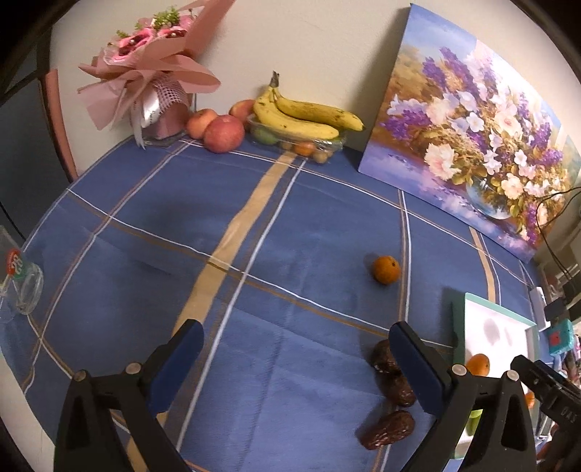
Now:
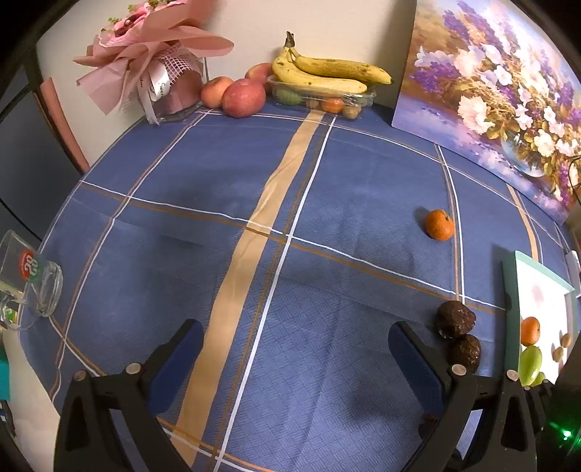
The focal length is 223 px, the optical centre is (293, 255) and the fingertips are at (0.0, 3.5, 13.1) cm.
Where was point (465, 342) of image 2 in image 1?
[400, 376]
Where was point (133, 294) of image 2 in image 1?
[106, 307]
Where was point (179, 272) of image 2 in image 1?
[147, 294]
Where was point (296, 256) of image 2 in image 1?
[248, 292]
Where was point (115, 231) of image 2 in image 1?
[95, 247]
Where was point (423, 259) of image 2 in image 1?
[367, 301]
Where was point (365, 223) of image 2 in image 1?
[314, 266]
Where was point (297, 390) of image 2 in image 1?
[241, 406]
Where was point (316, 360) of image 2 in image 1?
[259, 382]
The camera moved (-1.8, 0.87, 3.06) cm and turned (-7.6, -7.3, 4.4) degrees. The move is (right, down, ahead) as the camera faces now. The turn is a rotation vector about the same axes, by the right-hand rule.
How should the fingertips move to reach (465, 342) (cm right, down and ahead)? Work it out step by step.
Same point in image 1: (400, 376)
Lens distortion: too large to triangulate
Estimated depth ≈ 14.4 cm
Right of the camera ≈ 15.3 cm
Down from the camera ≈ 7.7 cm
Offset = (right, down, depth) - fingertips = (15.3, 7.7, 14.4) - (0.0, 3.5, 13.1) = (15.3, 4.2, 1.3) cm
Between the fingers? no
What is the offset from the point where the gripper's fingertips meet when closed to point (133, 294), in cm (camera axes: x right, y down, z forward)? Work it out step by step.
Same point in image 1: (106, 307)
Lens distortion: too large to triangulate
Estimated depth ≈ 18.1 cm
Right of the camera ≈ -16.2 cm
Down from the camera ≈ 3.9 cm
Offset = (right, down, depth) - fingertips = (-16.2, 3.9, 18.1) - (0.0, 3.5, 13.1) = (-16.2, 0.4, 5.0) cm
Between the fingers? no
